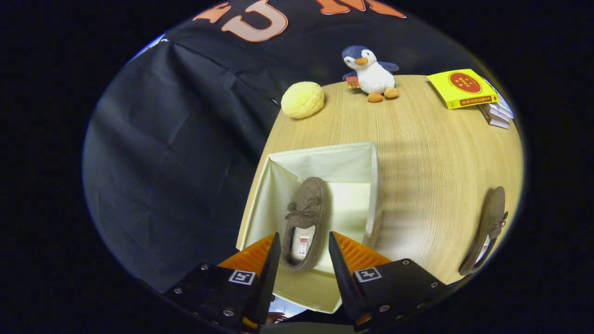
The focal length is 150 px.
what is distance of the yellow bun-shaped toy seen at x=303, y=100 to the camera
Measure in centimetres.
45.4 centimetres

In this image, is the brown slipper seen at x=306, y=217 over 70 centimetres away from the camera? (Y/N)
N

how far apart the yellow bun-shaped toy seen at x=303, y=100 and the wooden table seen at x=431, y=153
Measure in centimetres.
42.3 centimetres

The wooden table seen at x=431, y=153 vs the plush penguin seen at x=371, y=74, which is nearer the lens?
The wooden table

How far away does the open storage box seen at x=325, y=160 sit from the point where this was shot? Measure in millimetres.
254 millimetres

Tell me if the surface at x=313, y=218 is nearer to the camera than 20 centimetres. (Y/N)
N

